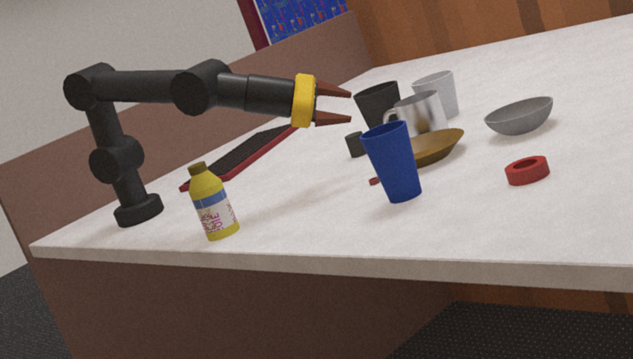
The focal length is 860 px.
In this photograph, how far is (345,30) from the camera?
249.8 centimetres

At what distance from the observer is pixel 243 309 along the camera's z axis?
7.304 feet

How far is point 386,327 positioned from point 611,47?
1.18 meters

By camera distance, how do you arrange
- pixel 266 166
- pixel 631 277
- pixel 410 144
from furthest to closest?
pixel 266 166 → pixel 410 144 → pixel 631 277

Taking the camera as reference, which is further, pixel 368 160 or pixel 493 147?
pixel 368 160

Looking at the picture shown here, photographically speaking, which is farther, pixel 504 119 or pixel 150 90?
pixel 150 90

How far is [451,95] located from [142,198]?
2.064 feet

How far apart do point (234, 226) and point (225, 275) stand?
2.811ft

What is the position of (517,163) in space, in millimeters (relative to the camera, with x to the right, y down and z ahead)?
(261, -21, 1118)

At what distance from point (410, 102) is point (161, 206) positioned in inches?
21.33

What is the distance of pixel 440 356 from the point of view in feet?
7.97

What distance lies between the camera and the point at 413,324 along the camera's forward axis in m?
2.62

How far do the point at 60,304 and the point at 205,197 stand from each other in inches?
29.17

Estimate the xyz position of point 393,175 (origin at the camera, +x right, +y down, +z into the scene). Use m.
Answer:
(0.105, -0.006, 1.185)

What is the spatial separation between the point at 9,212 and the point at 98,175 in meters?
0.31

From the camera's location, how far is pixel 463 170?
1.24m

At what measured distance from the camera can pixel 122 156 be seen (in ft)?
5.42

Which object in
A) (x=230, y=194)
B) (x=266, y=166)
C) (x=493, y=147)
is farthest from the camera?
(x=266, y=166)

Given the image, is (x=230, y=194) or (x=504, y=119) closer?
(x=504, y=119)

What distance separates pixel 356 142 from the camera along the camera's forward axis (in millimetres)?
1542

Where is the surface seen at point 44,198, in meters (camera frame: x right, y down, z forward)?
(-0.601, 0.042, 1.901)

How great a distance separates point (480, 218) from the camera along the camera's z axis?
1.03 meters

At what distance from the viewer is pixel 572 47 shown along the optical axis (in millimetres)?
1802
